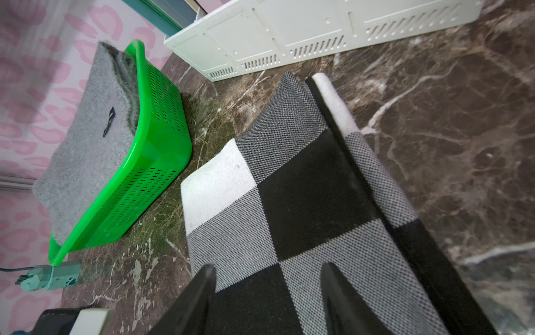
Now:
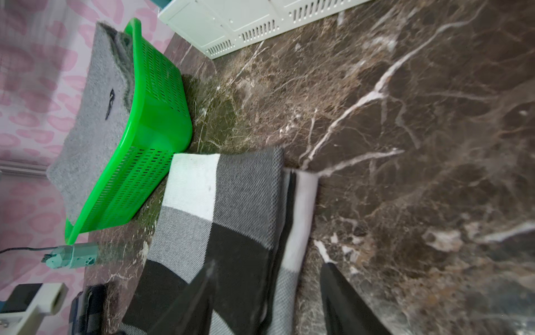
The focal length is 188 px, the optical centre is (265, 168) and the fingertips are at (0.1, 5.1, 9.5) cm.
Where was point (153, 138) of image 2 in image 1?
[154, 157]
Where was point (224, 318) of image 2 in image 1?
out of view
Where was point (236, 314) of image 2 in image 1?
out of view
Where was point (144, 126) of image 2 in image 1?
[147, 146]
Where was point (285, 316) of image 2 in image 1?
out of view
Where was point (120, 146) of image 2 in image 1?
[123, 167]
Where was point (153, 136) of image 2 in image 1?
[154, 155]
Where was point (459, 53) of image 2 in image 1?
[437, 101]
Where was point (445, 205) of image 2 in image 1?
[432, 230]
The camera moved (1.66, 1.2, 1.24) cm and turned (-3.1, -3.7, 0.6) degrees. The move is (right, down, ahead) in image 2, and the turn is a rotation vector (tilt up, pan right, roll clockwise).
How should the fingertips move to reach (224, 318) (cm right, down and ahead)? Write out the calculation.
Match in image 1: out of view, so can't triangulate
Depth ~ 17.6 cm
Right of the camera ~ -3.8 cm
Down from the camera ~ 13.1 cm
Offset = (right, down, depth) - fingertips = (-3.8, 13.1, 17.6) - (0.1, 5.1, 9.5) = (-3.9, 8.0, 8.1) cm
Between the fingers? no
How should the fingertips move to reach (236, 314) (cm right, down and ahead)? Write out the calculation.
Match in image 1: out of view, so can't triangulate
Depth ~ 16.9 cm
Right of the camera ~ -2.6 cm
Down from the camera ~ 12.3 cm
Offset = (right, down, depth) - fingertips = (-2.6, 12.3, 16.9) - (0.1, 5.1, 9.5) = (-2.7, 7.2, 7.4) cm
Between the fingers? no
